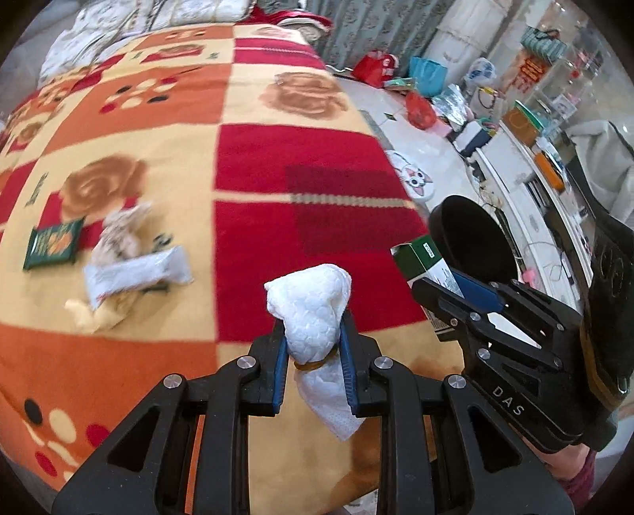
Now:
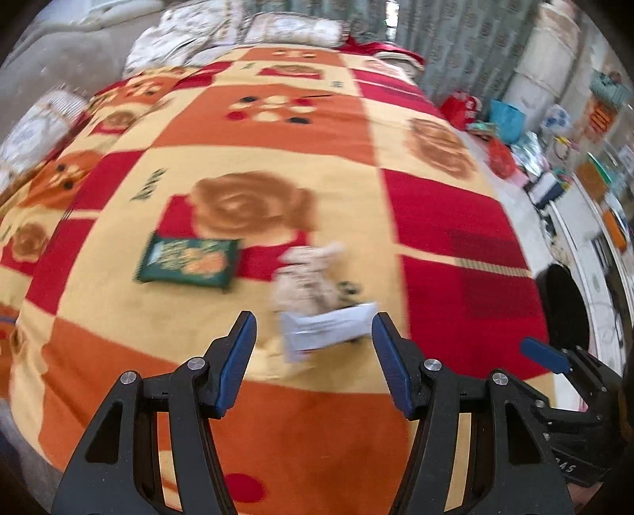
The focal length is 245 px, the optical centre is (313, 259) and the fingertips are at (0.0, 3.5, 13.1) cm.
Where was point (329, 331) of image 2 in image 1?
[117, 277]
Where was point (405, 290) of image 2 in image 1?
[214, 233]
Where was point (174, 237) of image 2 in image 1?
[45, 228]
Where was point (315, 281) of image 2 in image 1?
[116, 237]
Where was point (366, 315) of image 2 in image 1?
[161, 261]
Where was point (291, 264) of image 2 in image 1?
[105, 227]
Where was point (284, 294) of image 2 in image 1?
[95, 254]
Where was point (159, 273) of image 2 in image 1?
[35, 260]
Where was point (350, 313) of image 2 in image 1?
[140, 260]
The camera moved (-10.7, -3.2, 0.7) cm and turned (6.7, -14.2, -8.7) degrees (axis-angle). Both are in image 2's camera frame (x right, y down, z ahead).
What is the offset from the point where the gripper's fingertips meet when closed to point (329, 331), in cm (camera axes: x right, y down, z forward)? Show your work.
In image 1: (117, 277)
Lens distortion: too large to triangulate
Depth: about 14.4 cm
Right of the camera: about 0.9 cm
Down from the camera: about 4.4 cm
From the fingertips = (right, down, depth) - fingertips = (0.9, 4.4, 14.4) - (0.0, 3.5, 13.1) = (0.9, 0.9, 1.3) cm
Is that point where the fingertips would close? maybe
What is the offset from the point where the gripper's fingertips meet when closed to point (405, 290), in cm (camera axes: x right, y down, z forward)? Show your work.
In image 1: (214, 233)
Lens distortion: small
With the camera's turn undone = (214, 233) rotated by (-6.7, 14.2, 8.7) degrees = (282, 253)
Shift in x = 282 - 405 = -123 px
Pixels from centre = 282 - 313 = -31 px
Depth = (focal length * move right - pixels from centre * move ahead) / shift = (245 * (-10.7) - (-31) * 0.7) / (-123) = (-2621.5 - (-21.7)) / (-123) = -2599.8 / (-123) = 21.1 cm
Right of the camera: about 8.3 cm
Down from the camera: about 2.9 cm
From the fingertips = (right, down, depth) - fingertips = (8.3, 2.9, 21.1) - (0.0, 3.5, 13.1) = (8.3, -0.6, 8.0) cm
Is that point where the fingertips would close? no
